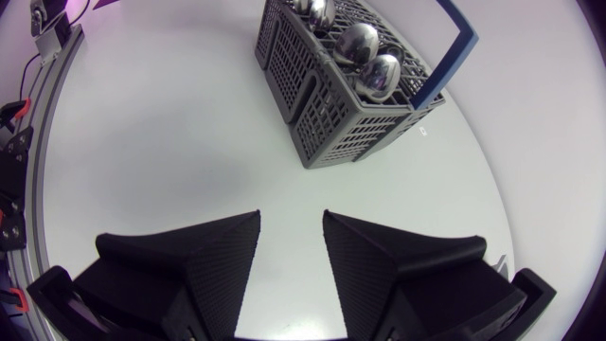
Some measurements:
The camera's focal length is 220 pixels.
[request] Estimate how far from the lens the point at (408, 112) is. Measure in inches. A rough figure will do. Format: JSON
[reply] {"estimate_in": 6}
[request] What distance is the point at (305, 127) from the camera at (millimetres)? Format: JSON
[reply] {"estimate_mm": 224}
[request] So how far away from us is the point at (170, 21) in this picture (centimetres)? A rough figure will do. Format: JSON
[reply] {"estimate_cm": 30}
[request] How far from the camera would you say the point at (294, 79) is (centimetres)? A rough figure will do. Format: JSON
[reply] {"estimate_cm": 22}
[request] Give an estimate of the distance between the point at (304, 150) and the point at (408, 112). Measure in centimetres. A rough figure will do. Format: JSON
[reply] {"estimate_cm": 12}
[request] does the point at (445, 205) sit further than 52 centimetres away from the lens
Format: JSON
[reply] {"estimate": false}
